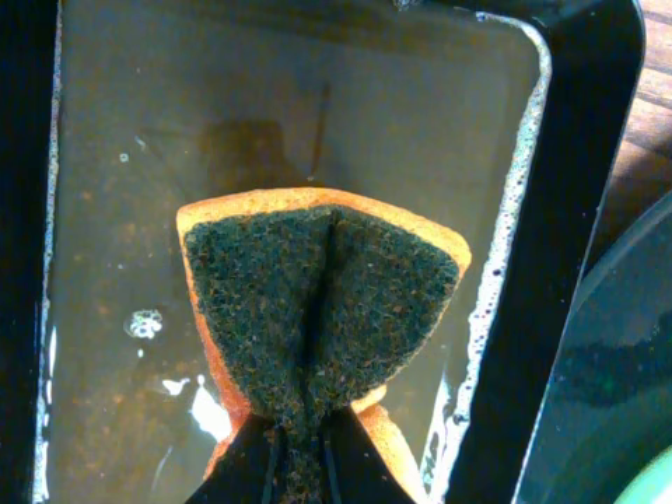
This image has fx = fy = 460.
If I'm looking through this camera, how far away is the glossy round tray at pixel 647,322? Answer in m.

0.21 meters.

What depth does the camera see the spot at 335,377 at? Answer in m.

0.08 meters.

What's the camera depth reading for the rectangular tray at pixel 10,252? Answer in m.

0.13 meters.

what is distance of the spot at 354,59 to the camera
Answer in m.

0.16 meters.

How far does the spot at 405,156 lie from the point of view of this shot? Answer in m.

0.17 meters.

